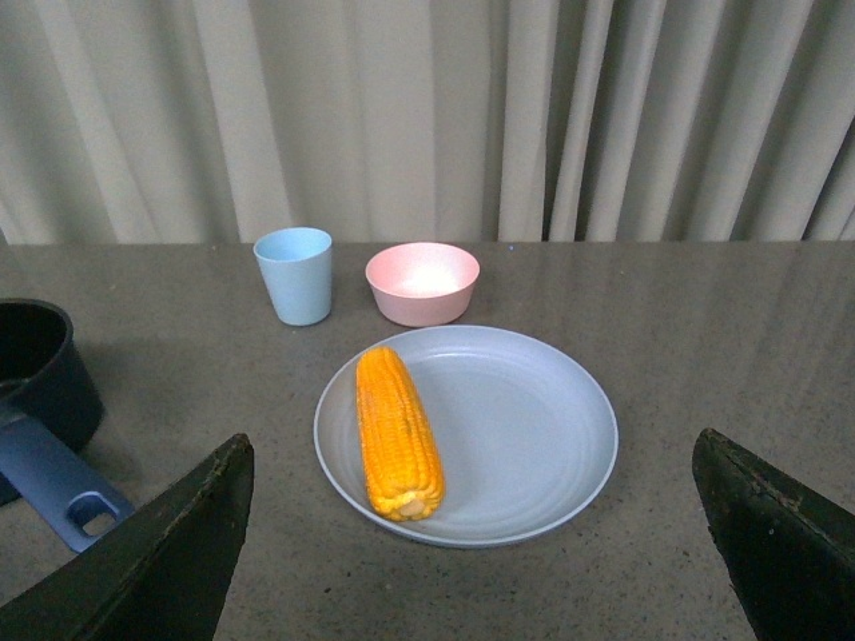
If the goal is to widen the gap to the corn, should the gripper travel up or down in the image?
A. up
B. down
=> A.
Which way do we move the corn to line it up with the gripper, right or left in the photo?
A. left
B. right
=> B.
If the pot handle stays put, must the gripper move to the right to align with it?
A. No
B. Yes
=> A.
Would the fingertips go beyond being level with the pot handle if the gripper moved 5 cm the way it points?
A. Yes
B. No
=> B.
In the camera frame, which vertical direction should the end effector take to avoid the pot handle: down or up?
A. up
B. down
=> A.
